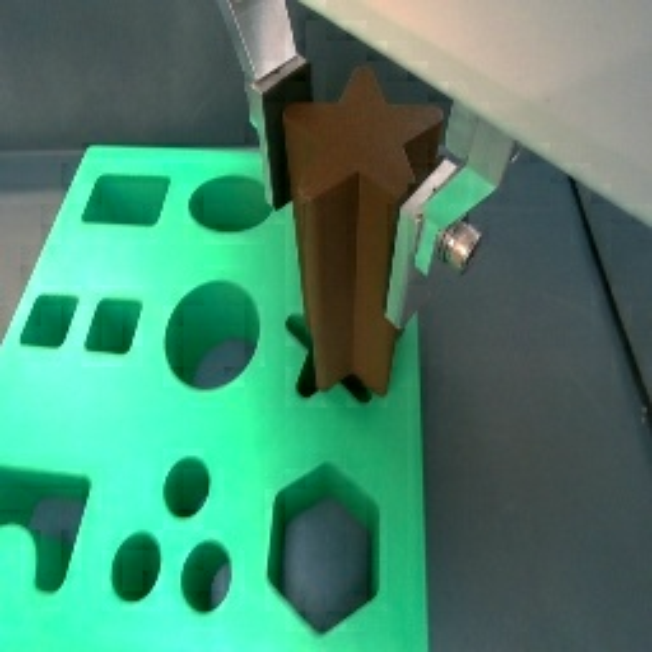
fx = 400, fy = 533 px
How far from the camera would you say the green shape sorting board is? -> 7.4 inches
